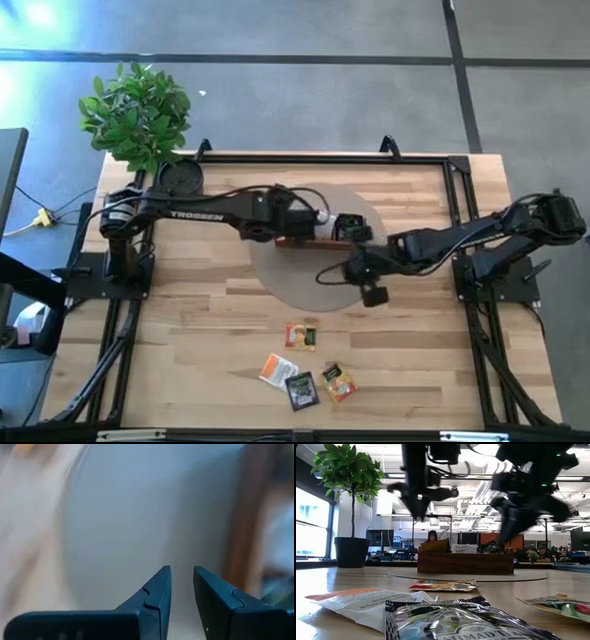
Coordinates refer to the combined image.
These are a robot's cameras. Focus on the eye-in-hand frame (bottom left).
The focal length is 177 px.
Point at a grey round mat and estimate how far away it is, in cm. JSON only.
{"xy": [149, 521], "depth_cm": 17.5}
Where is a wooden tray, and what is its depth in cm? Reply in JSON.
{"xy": [246, 525], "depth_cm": 17.8}
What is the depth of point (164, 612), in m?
0.069
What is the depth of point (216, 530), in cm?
19.9
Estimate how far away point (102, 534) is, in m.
0.159
